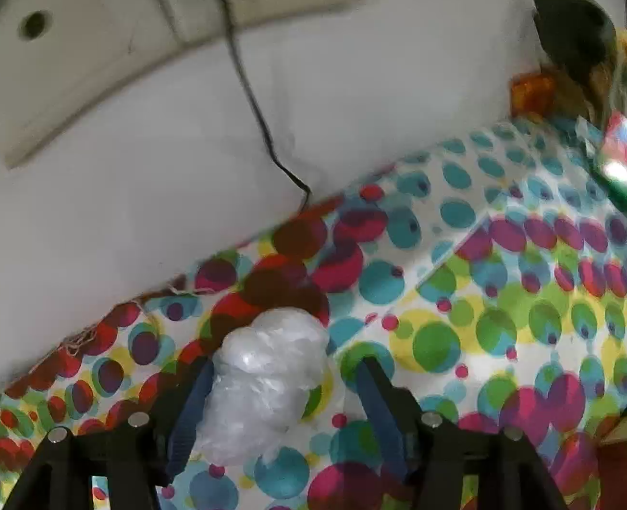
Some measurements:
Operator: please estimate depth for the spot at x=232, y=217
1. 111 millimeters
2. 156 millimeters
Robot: 2
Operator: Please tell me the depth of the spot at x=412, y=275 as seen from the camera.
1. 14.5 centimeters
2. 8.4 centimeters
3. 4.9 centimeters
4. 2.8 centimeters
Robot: 1
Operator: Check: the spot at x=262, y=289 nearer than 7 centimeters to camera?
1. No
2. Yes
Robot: 1
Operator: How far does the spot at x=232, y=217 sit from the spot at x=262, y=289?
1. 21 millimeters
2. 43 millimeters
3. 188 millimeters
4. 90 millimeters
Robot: 2
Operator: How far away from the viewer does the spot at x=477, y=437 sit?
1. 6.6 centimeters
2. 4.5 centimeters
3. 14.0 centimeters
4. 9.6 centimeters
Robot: 1
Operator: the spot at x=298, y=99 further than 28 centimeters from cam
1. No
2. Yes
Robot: 1
